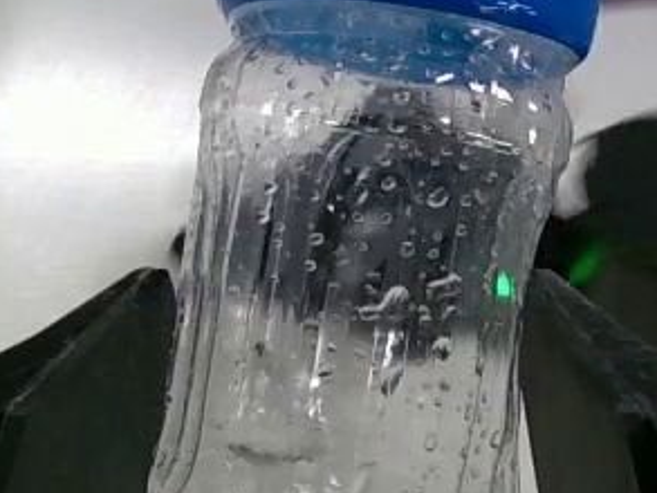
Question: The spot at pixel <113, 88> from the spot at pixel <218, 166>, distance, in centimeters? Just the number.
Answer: 31.5

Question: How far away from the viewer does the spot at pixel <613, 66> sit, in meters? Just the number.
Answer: 0.632

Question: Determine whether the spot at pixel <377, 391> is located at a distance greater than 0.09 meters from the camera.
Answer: Yes

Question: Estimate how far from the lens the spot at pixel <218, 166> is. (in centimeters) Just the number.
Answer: 12.9

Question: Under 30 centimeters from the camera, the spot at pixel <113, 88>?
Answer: No

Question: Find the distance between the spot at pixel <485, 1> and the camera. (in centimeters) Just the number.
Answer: 11.2

